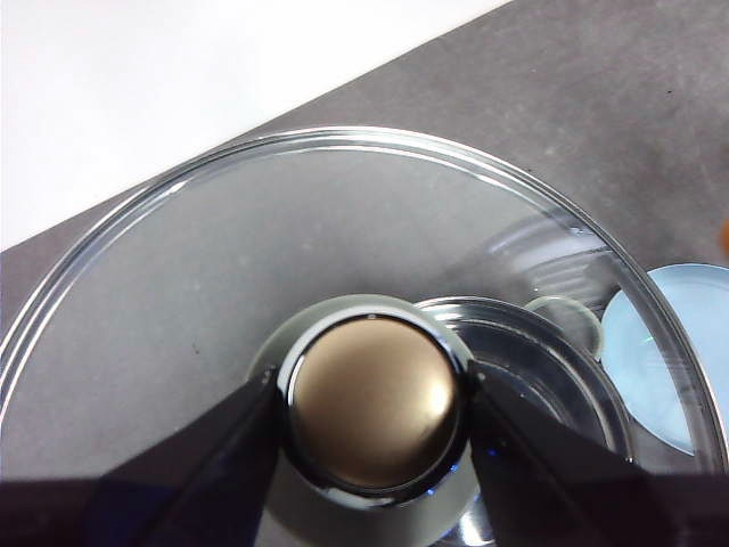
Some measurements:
distance camera to point (562,467):
8.0 cm
depth reading for the lid at (228,263):
64.7 cm
depth order point (620,122) vs point (75,272) - farther:
Point (620,122)
